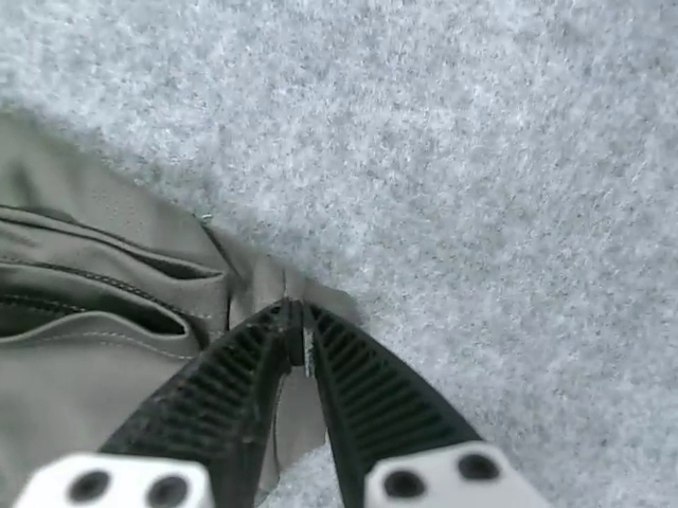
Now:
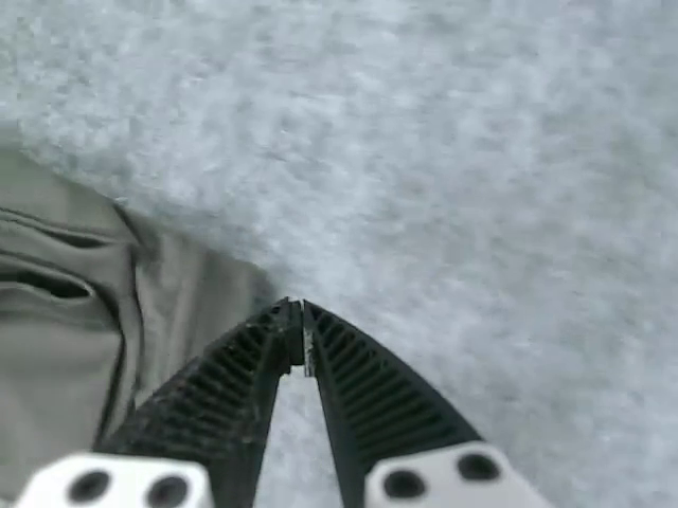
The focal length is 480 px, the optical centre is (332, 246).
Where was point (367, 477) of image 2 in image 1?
on the gripper
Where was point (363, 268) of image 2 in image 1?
[460, 298]
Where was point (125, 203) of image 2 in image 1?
[209, 220]
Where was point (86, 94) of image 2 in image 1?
[173, 100]
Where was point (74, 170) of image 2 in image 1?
[157, 183]
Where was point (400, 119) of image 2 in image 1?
[515, 137]
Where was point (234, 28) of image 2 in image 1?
[339, 31]
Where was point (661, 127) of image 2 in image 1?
out of view
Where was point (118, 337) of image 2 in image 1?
hidden
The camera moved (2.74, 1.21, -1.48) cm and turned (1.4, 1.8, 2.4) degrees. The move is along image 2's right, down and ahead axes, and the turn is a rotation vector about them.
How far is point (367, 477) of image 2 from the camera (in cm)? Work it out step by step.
In image 1: it moves with the camera, so can't triangulate
Depth ≈ 7.7 cm
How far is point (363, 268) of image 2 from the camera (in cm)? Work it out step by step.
In image 1: (460, 298)
Lens distortion: small
Corrected for the turn = (460, 298) rotated by (-1.4, -1.8, -2.4) degrees = (447, 304)
Shift in x = 447 - 363 = 84 px
Pixels from centre = 447 - 332 = 115 px
Depth = (focal length · move right - pixels from centre · move ahead) / shift = (480 · 2.74 - 115 · (-1.48)) / 84 = (1315.2 - (-170.2)) / 84 = 1485.4 / 84 = 17.7 cm
